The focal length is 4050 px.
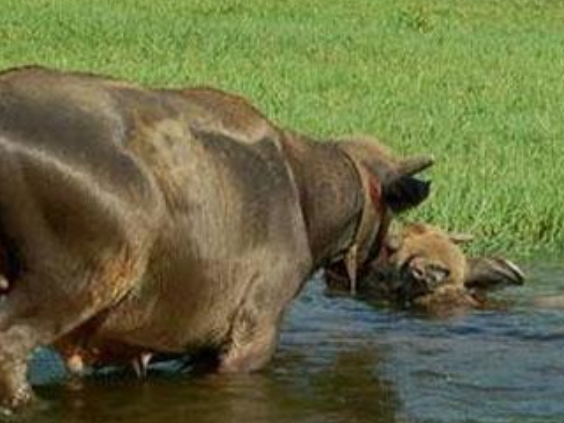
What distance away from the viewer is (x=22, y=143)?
548 inches

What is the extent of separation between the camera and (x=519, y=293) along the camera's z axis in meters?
20.5

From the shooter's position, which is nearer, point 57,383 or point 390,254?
point 57,383

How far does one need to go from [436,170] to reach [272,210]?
9484 mm

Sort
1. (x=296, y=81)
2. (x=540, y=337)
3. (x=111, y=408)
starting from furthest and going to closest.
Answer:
(x=296, y=81) → (x=540, y=337) → (x=111, y=408)

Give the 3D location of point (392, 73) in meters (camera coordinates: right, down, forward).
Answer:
(0.96, -1.21, 35.45)

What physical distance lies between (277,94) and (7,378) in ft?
57.6

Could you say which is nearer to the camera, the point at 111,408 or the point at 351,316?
the point at 111,408

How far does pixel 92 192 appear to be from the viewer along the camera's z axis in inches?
557

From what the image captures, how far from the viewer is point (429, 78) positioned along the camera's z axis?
34.9m

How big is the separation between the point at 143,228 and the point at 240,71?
20.1 meters

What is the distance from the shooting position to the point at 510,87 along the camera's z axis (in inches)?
1337

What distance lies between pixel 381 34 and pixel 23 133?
89.6ft

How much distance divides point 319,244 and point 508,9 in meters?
30.4

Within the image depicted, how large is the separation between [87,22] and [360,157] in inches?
935

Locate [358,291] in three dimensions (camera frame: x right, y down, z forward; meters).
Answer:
(0.37, 0.39, 19.72)

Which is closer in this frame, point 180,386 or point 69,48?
point 180,386

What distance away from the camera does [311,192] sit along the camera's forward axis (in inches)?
663

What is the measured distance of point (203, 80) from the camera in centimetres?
3331

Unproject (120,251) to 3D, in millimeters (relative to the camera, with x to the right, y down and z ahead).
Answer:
(-577, 142, 14472)

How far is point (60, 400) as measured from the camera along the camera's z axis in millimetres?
15566

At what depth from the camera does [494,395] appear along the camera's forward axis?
1594cm

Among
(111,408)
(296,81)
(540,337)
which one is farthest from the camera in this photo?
(296,81)
